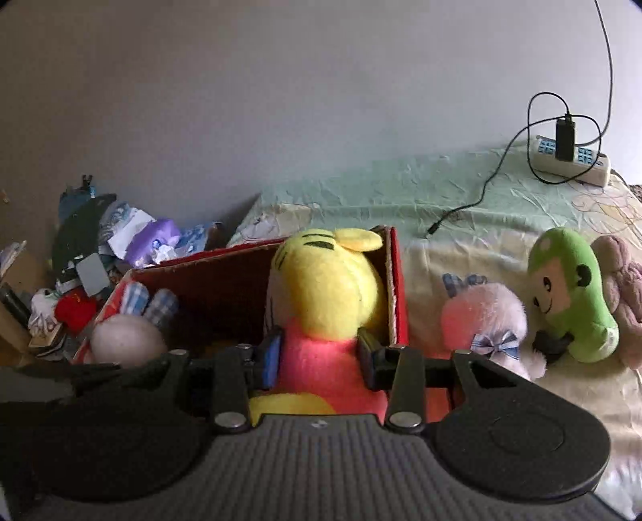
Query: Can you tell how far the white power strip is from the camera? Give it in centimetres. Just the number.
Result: 35.8
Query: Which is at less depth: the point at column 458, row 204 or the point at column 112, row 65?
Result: point at column 458, row 204
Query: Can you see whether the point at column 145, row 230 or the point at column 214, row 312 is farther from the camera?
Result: point at column 145, row 230
